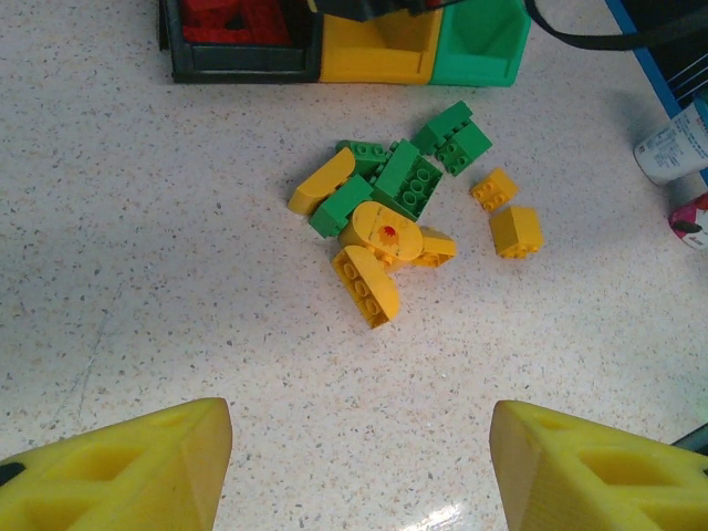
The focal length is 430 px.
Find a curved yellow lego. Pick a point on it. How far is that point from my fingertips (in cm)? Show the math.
Where the fingertips would meet: pixel (359, 423), depth ≈ 9.3 cm
Curved yellow lego: pixel (323, 183), depth ≈ 33.4 cm
Forward = object depth - fingertip depth = 33.4 - 9.3 = 24.1 cm
Right of the fingertips ≈ -2.5 cm
Down from the fingertips ≈ -9.8 cm
Total distance = √(forward² + right² + down²) = √(24.1² + (-2.5)² + (-9.8)²) = 26.1 cm
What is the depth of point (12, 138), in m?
0.287
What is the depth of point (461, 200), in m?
0.428
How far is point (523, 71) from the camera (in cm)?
55.5
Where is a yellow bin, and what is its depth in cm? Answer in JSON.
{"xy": [406, 44], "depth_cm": 43.2}
